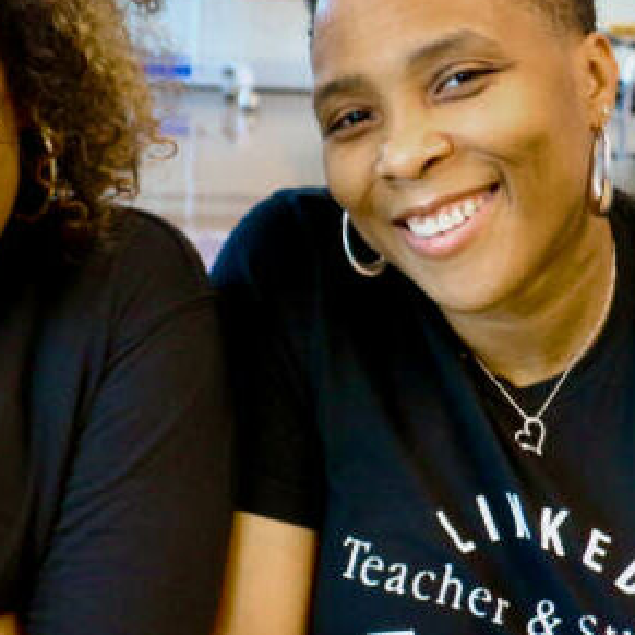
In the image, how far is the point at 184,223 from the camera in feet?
26.6

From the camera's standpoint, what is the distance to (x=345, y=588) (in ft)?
4.21

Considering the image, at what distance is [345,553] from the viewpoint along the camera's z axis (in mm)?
1291

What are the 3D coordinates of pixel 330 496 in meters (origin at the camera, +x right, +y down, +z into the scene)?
(0.01, 0.14, 1.31)

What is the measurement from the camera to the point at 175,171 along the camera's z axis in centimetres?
982

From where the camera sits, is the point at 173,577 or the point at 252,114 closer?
the point at 173,577

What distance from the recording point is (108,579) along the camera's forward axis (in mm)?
1237

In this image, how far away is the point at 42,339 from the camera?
130 centimetres

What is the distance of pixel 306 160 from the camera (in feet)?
33.6

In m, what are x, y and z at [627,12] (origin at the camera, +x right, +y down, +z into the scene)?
(2.46, -2.43, 13.57)

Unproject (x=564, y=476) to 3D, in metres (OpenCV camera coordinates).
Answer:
(0.19, 0.12, 1.28)

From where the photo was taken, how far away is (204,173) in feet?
32.1

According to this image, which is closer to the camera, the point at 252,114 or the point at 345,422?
the point at 345,422

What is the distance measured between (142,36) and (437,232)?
38 centimetres

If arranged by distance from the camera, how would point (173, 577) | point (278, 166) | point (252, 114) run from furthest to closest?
1. point (252, 114)
2. point (278, 166)
3. point (173, 577)

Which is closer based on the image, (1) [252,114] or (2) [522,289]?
(2) [522,289]

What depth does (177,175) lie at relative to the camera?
382 inches

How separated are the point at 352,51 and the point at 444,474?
335 mm

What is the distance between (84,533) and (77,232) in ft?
0.82

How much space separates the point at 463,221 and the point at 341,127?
13 cm

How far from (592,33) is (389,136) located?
0.21 meters

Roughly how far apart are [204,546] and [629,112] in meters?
9.13

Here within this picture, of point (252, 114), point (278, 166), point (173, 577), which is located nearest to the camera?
point (173, 577)
